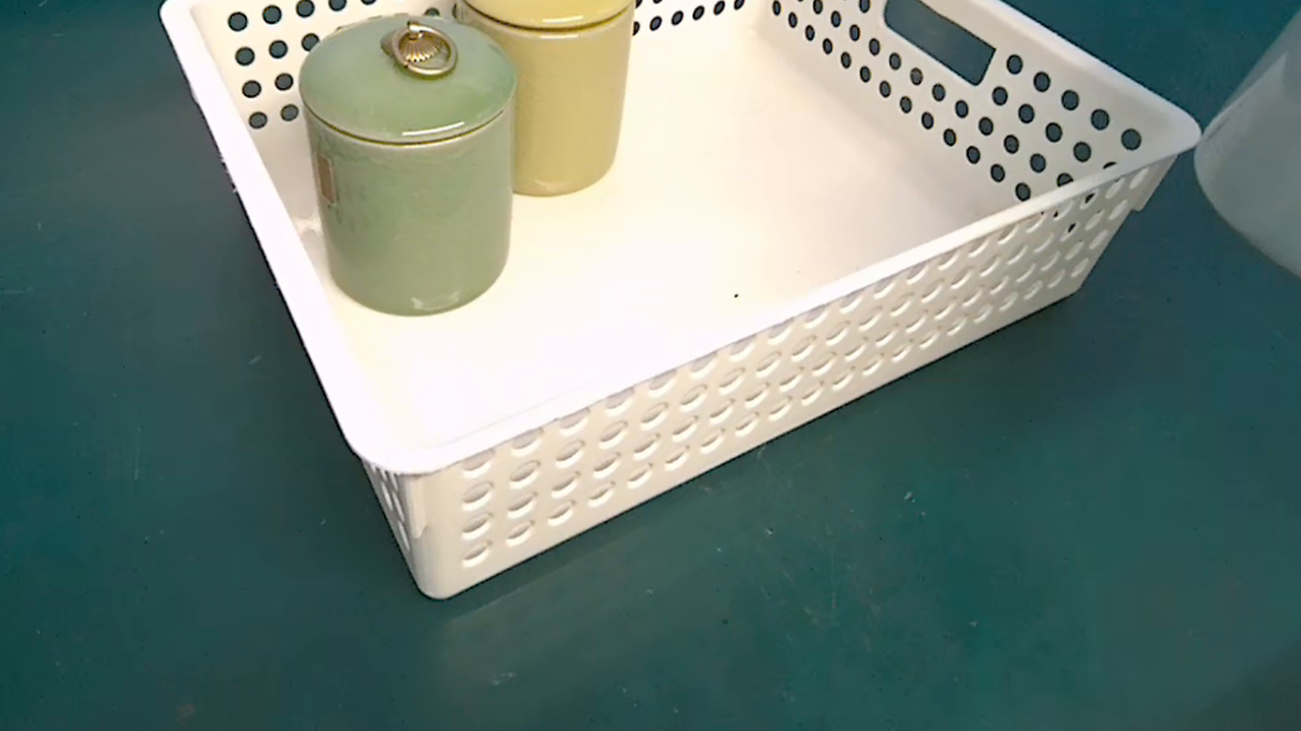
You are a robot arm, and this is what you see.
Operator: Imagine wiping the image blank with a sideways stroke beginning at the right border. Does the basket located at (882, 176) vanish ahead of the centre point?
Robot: Yes.
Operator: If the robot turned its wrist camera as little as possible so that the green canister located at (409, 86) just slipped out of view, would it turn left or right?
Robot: Right.
